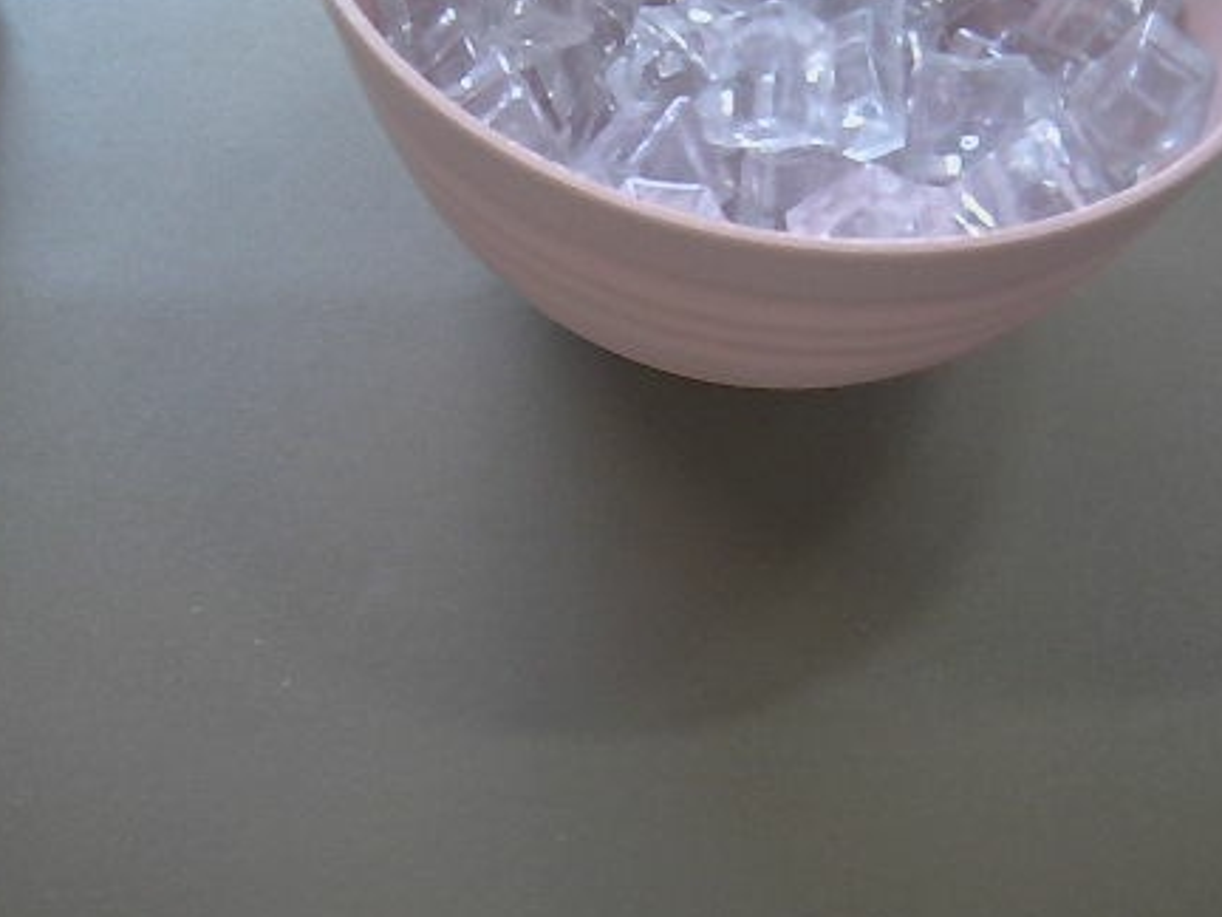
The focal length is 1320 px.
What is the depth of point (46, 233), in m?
0.310
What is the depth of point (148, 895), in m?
0.249
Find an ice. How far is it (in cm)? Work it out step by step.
Position in the image: (1138, 103)
Opposite edges: (1093, 145), (1203, 52)
Size in the image = sqrt((1203 - 1093)^2 + (145 - 52)^2) = 144 px
Real size ≈ 2.8 cm
Depth = focal length * real size / size in the image = 1320 * 2.8 / 144 = 25.7 cm
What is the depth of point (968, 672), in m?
0.288
